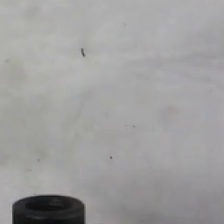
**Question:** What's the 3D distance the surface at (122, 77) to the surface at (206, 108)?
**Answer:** As the crow flies, the surface at (122, 77) to the surface at (206, 108) is 0.029 m.

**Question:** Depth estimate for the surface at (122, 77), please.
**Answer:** Along the camera's viewing axis, the surface at (122, 77) is 0.156 m out.

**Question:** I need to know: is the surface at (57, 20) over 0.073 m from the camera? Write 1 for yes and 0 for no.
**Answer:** 1

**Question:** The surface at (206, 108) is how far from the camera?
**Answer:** The surface at (206, 108) is at a depth of 0.159 m.

